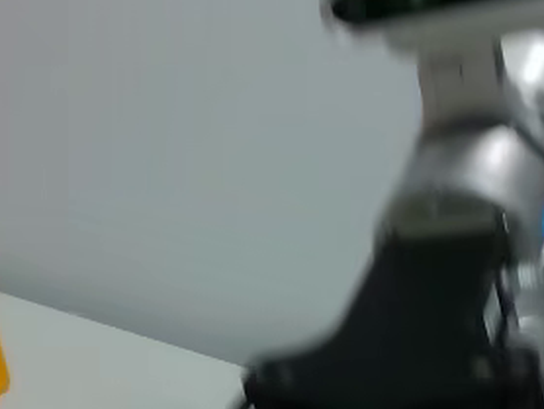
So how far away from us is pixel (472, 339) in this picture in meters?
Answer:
0.399
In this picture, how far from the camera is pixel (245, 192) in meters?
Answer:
0.850
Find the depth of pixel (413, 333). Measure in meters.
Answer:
0.407
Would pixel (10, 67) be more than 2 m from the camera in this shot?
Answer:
no
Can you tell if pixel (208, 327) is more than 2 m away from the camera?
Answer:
no
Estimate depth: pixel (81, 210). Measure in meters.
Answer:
0.863
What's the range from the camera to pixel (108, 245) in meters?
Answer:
0.864
